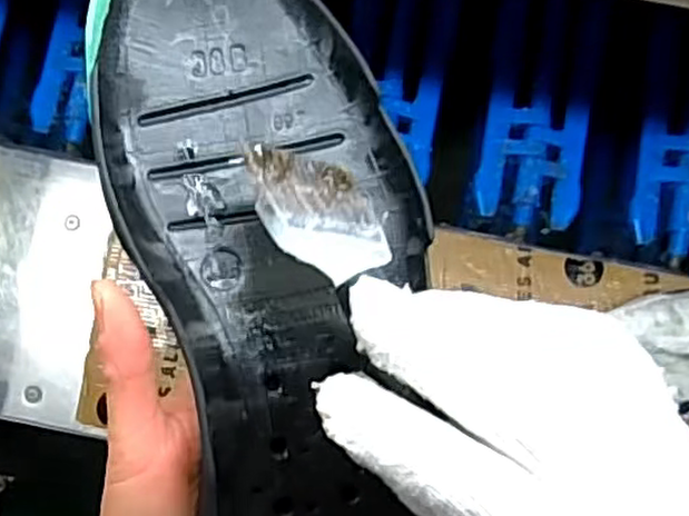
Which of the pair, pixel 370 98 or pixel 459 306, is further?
pixel 370 98

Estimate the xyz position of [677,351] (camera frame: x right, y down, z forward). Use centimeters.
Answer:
(26.5, 7.7, 65.6)

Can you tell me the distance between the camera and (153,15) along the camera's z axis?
0.876 ft

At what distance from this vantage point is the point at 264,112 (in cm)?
27.7

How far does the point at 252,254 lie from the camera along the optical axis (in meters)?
0.273

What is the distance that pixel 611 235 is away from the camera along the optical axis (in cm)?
91.0

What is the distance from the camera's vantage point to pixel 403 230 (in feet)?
0.911

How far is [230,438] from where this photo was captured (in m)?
0.255

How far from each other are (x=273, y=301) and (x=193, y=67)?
0.085 m

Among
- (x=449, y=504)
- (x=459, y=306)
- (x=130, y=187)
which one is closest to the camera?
(x=449, y=504)

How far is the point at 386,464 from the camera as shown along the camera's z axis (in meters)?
0.213

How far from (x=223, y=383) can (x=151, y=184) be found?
2.86 inches

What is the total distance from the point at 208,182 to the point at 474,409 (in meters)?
0.120

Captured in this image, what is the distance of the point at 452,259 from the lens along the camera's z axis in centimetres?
69.8

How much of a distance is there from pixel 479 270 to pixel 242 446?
0.467 metres

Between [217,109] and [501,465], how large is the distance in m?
0.151

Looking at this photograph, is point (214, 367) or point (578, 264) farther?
point (578, 264)

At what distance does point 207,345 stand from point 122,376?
0.029 m

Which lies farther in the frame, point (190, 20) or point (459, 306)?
point (190, 20)

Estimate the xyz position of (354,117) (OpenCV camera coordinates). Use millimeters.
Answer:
(3, -49, 280)

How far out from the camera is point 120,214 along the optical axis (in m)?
0.253

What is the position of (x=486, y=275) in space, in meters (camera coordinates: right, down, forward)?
(0.122, 0.016, 0.699)

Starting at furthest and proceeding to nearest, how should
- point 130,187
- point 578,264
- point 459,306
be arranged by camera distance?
point 578,264
point 130,187
point 459,306
